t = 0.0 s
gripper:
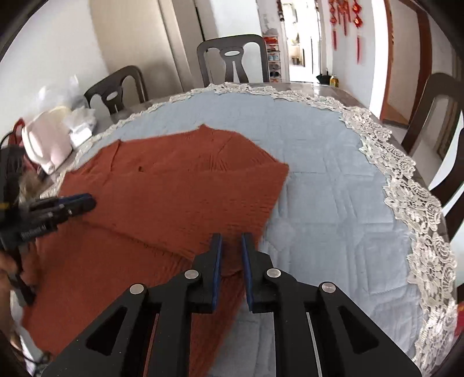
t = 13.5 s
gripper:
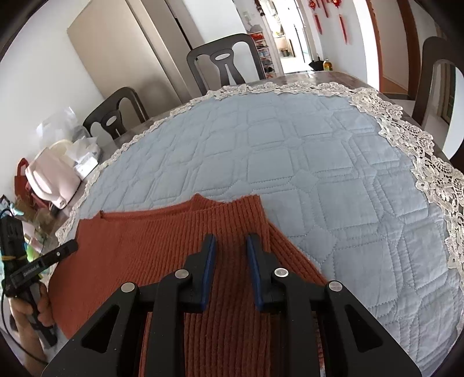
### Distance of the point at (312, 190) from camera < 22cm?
Yes

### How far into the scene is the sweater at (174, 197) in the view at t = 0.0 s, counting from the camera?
Around 14.9cm.

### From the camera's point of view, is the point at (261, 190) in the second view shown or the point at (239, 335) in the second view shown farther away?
I think the point at (261, 190) in the second view shown.

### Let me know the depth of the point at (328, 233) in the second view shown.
10.6cm.

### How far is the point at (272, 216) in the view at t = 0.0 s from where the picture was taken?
Close to 13.5cm.

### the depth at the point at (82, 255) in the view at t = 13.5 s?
Estimated at 17.0cm.

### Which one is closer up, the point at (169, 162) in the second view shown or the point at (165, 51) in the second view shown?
The point at (169, 162) in the second view shown is nearer.

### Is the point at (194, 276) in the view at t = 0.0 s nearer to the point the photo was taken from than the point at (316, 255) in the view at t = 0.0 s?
Yes

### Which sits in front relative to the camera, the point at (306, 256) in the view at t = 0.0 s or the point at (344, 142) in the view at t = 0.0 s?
the point at (306, 256) in the view at t = 0.0 s

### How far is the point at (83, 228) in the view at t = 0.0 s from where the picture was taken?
15.0cm.

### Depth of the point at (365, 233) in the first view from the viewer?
10.8cm.

